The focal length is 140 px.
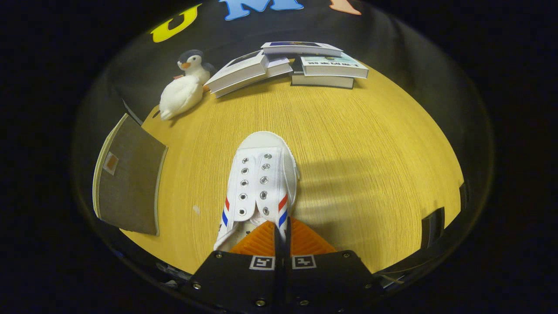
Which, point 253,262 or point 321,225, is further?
point 321,225

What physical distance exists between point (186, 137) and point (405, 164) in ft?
1.583

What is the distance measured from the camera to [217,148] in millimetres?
263

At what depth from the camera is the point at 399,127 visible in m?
0.204

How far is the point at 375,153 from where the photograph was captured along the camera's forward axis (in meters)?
0.194

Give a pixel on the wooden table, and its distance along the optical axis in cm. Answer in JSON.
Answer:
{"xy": [370, 144], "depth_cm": 20.3}

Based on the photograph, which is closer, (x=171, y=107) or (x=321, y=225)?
(x=321, y=225)

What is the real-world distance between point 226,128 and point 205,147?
0.065m

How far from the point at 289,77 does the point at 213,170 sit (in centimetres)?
34.7

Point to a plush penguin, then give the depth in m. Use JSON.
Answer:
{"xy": [182, 87], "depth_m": 0.294}

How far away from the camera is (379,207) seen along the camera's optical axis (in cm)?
15.8

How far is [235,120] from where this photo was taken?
291 millimetres

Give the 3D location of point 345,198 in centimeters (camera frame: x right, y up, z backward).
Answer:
(8.5, -5.6, -17.7)

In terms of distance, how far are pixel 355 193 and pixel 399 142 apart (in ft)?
0.469

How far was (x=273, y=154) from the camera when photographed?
16.0 cm

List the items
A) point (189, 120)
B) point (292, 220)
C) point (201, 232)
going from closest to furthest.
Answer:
point (292, 220) → point (201, 232) → point (189, 120)

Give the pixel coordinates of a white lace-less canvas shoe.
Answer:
(261, 174)

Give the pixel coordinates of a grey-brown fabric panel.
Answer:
(128, 179)

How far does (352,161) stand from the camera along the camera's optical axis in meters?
0.198

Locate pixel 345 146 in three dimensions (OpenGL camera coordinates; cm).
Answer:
(9.9, 2.9, -21.0)

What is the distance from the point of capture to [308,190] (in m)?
0.193
